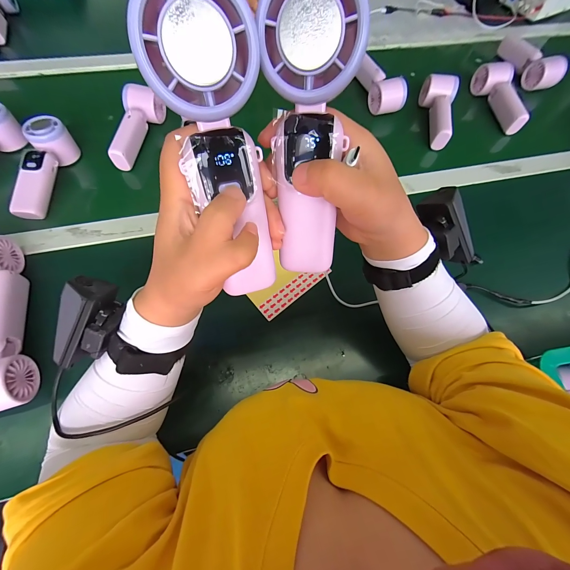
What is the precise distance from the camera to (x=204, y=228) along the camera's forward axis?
146 mm

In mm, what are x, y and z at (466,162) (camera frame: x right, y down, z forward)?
(442, -297, 654)

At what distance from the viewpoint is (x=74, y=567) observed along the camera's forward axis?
14.4 centimetres

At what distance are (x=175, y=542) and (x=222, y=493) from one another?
34 mm

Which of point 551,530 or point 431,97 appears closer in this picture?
point 551,530

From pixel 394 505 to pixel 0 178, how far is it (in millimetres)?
718

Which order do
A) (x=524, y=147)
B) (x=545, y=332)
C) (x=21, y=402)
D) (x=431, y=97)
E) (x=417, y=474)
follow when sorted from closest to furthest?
(x=417, y=474) → (x=21, y=402) → (x=545, y=332) → (x=431, y=97) → (x=524, y=147)

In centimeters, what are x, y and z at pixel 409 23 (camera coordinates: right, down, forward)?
(32.2, -67.5, 69.5)

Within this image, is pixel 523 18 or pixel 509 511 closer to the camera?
pixel 509 511

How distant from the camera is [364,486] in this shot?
0.186m

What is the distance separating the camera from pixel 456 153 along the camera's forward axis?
669 millimetres

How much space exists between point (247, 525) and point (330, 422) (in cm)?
9.6

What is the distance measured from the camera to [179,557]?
5.99 inches

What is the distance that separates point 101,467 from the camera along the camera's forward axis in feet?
0.658

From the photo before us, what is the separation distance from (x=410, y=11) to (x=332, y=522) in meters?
1.084

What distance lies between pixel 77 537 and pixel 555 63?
1.030 m

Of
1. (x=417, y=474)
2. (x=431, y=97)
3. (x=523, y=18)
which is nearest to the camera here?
(x=417, y=474)

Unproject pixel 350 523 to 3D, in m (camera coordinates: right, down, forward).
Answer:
(0.041, 0.148, 0.167)

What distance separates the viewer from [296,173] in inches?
6.57

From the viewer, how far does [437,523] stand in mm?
154

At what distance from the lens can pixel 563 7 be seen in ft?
2.579

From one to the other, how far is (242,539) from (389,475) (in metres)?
0.103

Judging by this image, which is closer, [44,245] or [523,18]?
[44,245]
